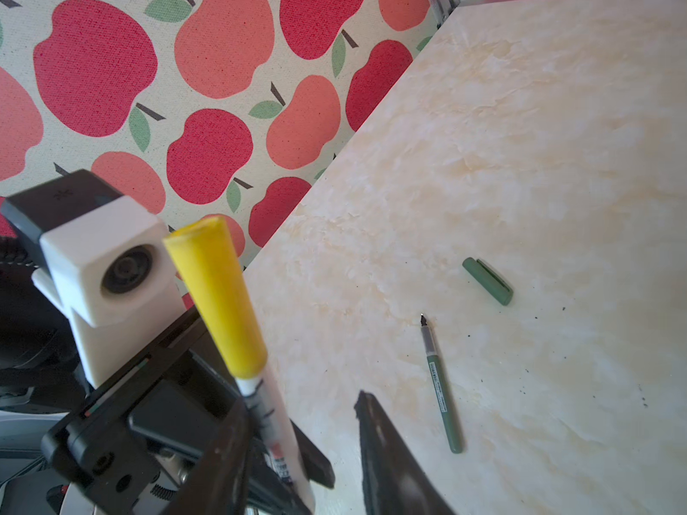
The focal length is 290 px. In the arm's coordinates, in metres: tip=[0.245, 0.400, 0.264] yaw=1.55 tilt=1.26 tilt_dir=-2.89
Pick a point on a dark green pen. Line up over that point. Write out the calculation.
Dark green pen: pixel (448, 413)
Going straight down, the gripper lands at: (301, 408)
Gap right in the picture ≈ -0.023 m, ignoring height (the point only appears right of the landing spot because of the viewpoint)
Gap up in the picture ≈ 0.035 m
Picture right, in the arm's axes = (cos(yaw), sin(yaw)) = (cos(1.55), sin(1.55)) = (0.021, 1.000)
Picture up, in the arm's axes = (-sin(yaw), cos(yaw)) = (-1.000, 0.021)
Move = gap right × picture right + gap up × picture up = -0.023 × (0.021, 1.000) + 0.035 × (-1.000, 0.021) = (-0.035, -0.022) m
Goal = tip + move = (0.245, 0.400) + (-0.035, -0.022) = (0.210, 0.378) m
Distance to move = √((-0.035)² + (-0.022)²) = 0.041 m
Lined up to begin with (within 0.02 m)? 0.041 ≥ 0.02, so no
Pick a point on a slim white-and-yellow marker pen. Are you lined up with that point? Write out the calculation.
Slim white-and-yellow marker pen: pixel (199, 245)
Going straight down, the gripper lands at: (301, 408)
Gap right in the picture ≈ 0.026 m, ignoring height (the point only appears left of the landing spot because of the viewpoint)
Gap up in the picture ≈ 0.015 m
Picture right, in the arm's axes = (cos(yaw), sin(yaw)) = (cos(1.55), sin(1.55)) = (0.021, 1.000)
Picture up, in the arm's axes = (-sin(yaw), cos(yaw)) = (-1.000, 0.021)
Move = gap right × picture right + gap up × picture up = 0.026 × (0.021, 1.000) + 0.015 × (-1.000, 0.021) = (-0.014, 0.026) m
Goal = tip + move = (0.245, 0.400) + (-0.014, 0.026) = (0.231, 0.426) m
Distance to move = √((-0.014)² + 0.026²) = 0.030 m
Lined up (within 0.02 m)? 0.030 ≥ 0.02, so no
